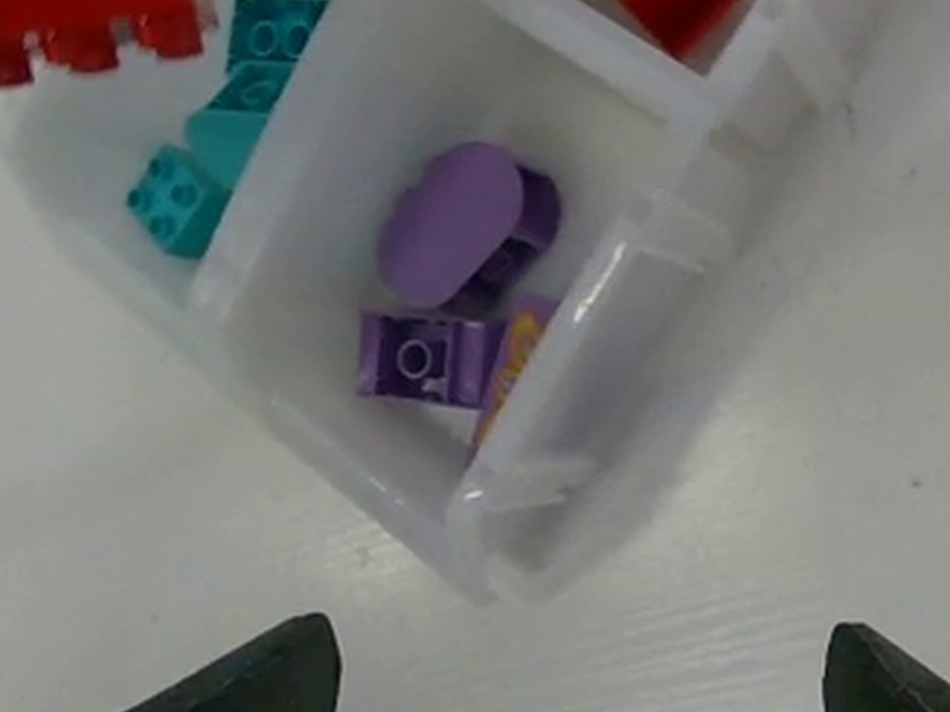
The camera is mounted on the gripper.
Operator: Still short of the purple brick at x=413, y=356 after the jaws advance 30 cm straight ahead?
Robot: No.
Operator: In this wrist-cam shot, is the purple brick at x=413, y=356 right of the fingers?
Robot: No.
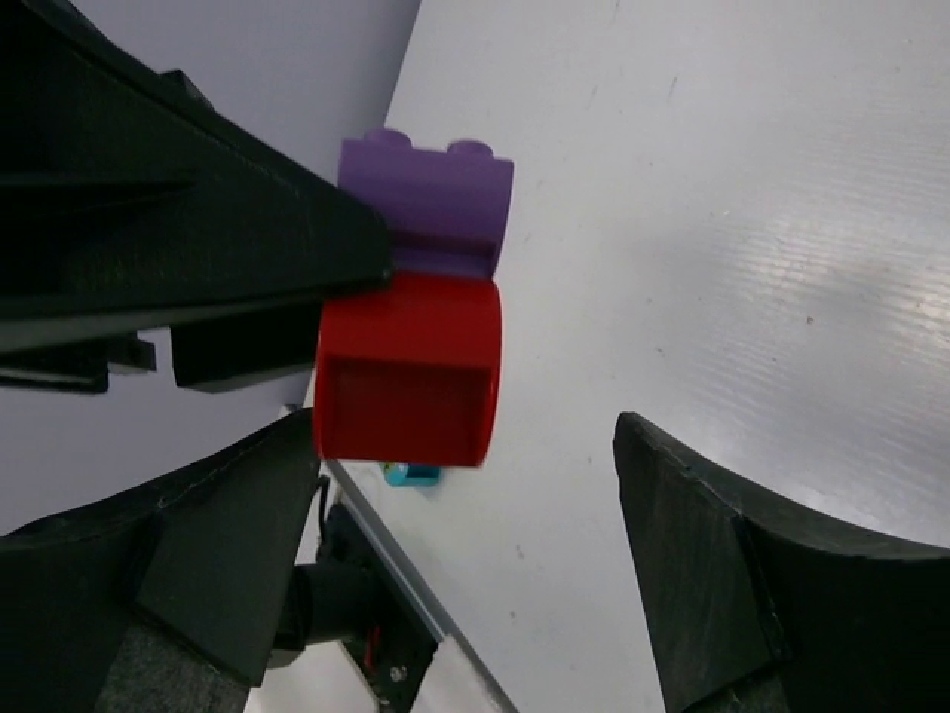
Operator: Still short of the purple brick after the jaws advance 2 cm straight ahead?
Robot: No.
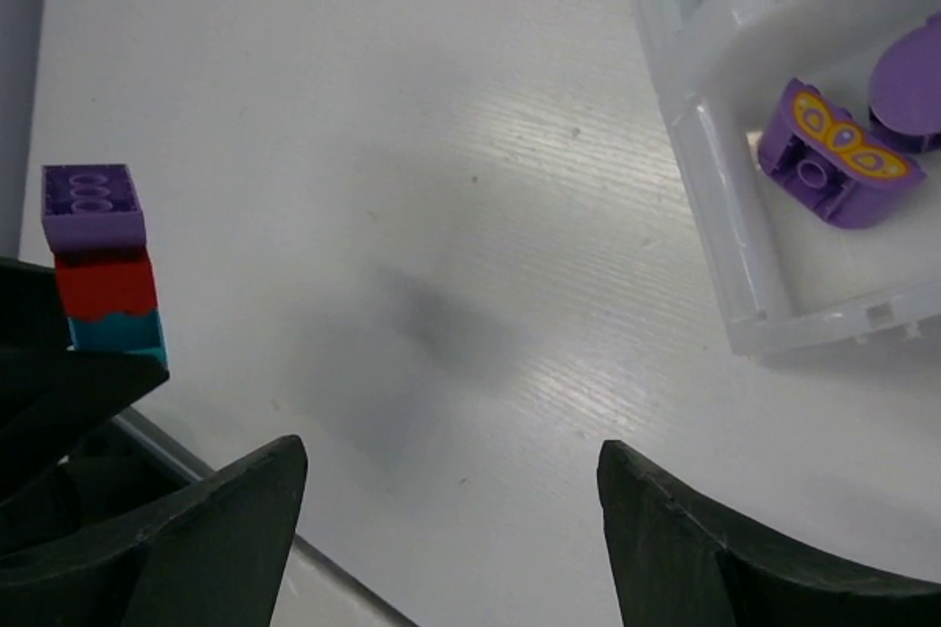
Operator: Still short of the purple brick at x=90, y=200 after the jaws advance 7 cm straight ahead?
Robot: Yes.
